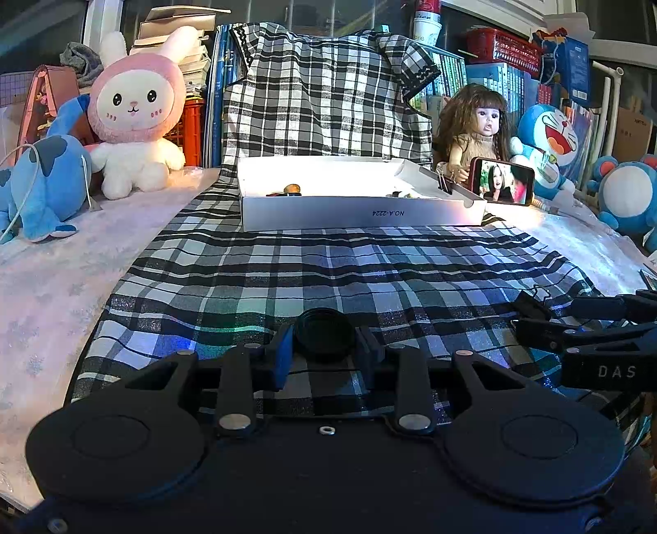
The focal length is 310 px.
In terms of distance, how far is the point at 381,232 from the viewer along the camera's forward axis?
313 mm

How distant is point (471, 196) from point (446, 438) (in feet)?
1.286

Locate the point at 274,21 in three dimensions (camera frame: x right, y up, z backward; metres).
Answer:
(-0.148, 0.669, -0.670)

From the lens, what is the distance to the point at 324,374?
5.92 inches

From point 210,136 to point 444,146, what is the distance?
462mm

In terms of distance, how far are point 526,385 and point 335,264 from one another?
0.192 metres

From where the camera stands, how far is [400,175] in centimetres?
53.6

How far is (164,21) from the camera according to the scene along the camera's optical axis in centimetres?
41.3

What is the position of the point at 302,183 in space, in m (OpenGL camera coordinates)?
(-0.036, 0.111, -0.446)

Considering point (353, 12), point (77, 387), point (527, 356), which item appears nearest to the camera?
point (77, 387)

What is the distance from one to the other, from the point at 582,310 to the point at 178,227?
0.390 m

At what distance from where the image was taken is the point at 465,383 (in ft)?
0.238

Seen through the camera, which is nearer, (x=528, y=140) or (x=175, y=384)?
(x=175, y=384)

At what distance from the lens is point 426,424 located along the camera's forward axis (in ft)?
0.187

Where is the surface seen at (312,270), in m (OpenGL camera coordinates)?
(-0.011, -0.009, -0.237)

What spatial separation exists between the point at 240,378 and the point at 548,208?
63.4 cm

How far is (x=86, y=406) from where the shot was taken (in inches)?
2.00

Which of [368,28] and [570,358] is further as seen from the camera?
[368,28]

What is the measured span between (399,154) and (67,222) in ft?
1.874

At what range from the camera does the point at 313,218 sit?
0.301m

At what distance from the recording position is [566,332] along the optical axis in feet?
0.439

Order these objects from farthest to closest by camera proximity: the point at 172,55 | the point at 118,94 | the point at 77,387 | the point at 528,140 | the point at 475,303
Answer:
the point at 528,140 → the point at 172,55 → the point at 118,94 → the point at 475,303 → the point at 77,387

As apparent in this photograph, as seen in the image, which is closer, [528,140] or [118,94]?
[118,94]
